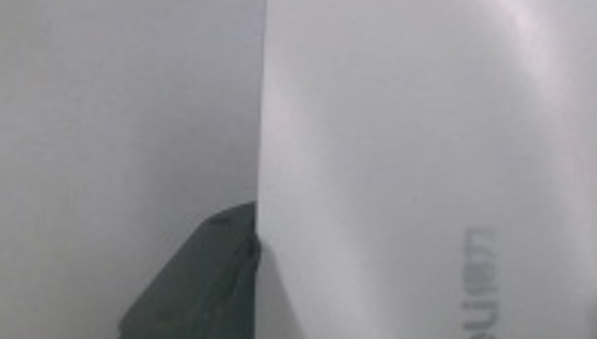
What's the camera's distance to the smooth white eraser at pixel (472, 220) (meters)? 0.075
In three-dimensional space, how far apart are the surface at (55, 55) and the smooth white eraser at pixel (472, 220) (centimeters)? 14.9
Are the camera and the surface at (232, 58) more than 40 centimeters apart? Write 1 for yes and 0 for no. 0
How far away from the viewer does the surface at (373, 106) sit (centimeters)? 8.1
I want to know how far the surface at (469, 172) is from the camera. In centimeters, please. 7.6
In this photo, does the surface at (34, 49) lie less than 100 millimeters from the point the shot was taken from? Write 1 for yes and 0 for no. 0
